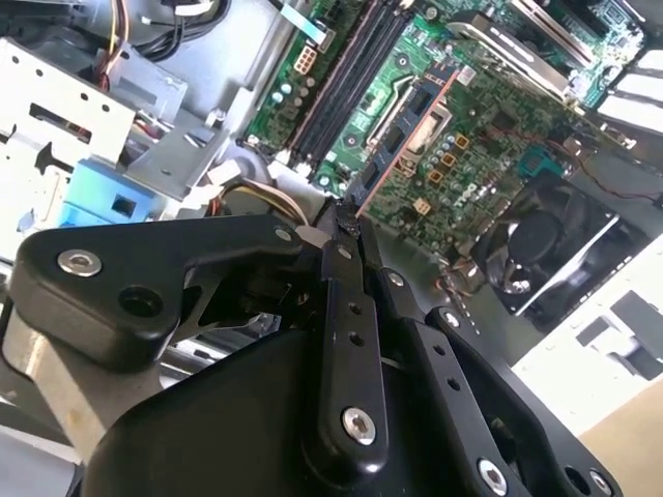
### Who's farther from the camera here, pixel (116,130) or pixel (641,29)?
pixel (641,29)

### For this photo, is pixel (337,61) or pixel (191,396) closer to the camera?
pixel (191,396)

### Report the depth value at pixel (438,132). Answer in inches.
about 13.8 inches

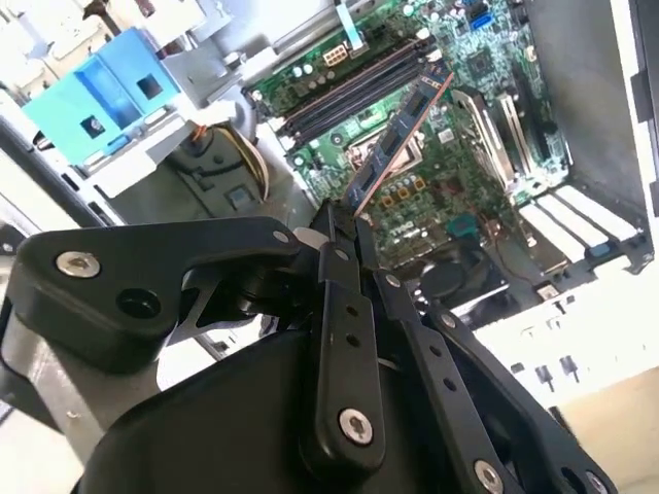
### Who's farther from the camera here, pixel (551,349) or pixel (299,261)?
pixel (551,349)

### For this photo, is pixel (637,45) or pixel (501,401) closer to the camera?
pixel (501,401)

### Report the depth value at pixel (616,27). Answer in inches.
about 8.8 inches

